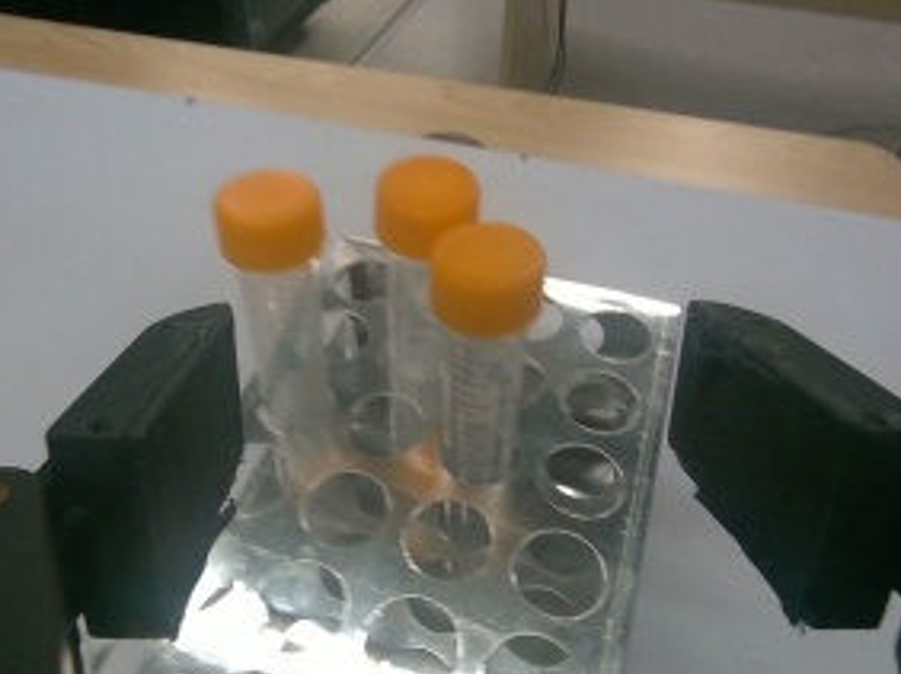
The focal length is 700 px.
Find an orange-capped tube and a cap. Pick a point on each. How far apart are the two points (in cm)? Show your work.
Orange-capped tube: at (490, 253), depth ≈ 12.2 cm
Cap: at (429, 186), depth ≈ 13.7 cm
Difference across the image ≈ 1.8 cm
Depth difference = 13.7 - 12.2 = 1.5 cm
Straight-line distance = √(difference across the image² + depth difference²) = √(1.8² + 1.5²) = 2.3 cm
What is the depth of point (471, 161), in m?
0.365
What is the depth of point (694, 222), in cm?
32.8
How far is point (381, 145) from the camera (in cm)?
37.8
